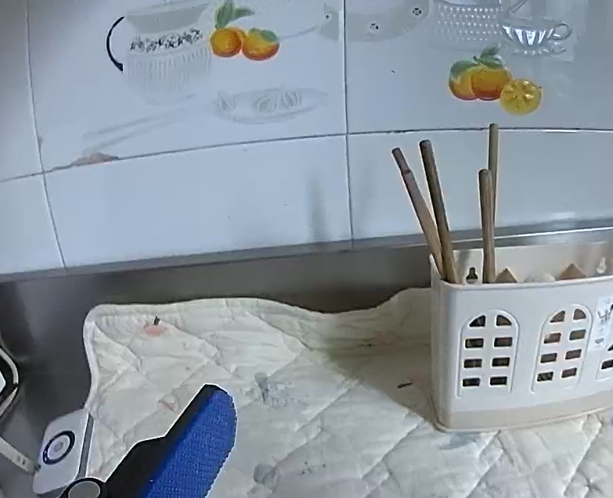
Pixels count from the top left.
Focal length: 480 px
The distance from the camera to the spot at pixel (x=112, y=83) is 43 cm.
Measured from the camera, the spot at pixel (x=261, y=155) is 46 cm away.
The camera sees the spot at pixel (x=548, y=120) at a depth of 44 cm.
The distance separating the spot at pixel (x=125, y=163) and the spot at pixel (x=261, y=155) is roughly 14 cm.
The range from the camera to the spot at pixel (x=125, y=163) is 46 cm.
The Euclidean distance from the spot at pixel (x=112, y=83) to the spot at pixel (x=379, y=399) measures 40 cm.
By my estimate, the spot at pixel (x=379, y=399) is 43 cm from the camera.
Relative to the camera, the spot at pixel (x=109, y=227) sits at a depth of 49 cm.
